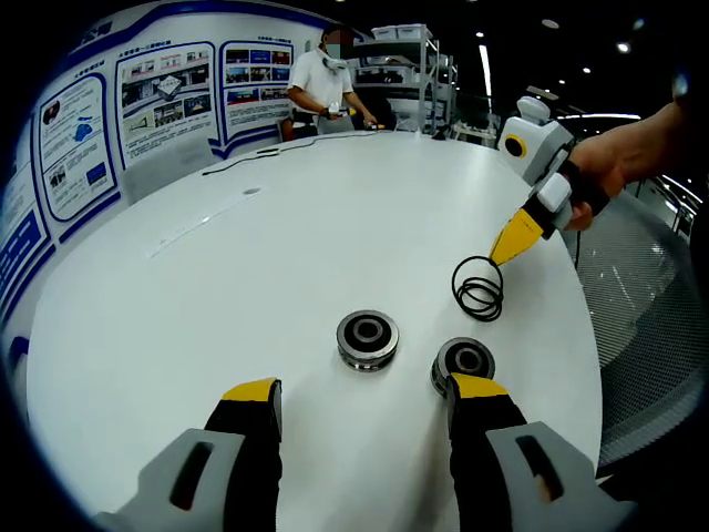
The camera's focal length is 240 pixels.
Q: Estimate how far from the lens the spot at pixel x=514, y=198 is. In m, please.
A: Approximately 0.438 metres.
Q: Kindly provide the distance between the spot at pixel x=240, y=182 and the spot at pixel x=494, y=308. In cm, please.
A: About 58.4 centimetres, straight-line.
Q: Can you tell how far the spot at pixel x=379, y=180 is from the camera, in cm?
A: It's 46.7 centimetres away.
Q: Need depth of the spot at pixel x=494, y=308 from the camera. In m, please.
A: 0.191 metres.
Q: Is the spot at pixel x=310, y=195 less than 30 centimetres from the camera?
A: no
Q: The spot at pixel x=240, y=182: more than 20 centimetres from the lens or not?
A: yes
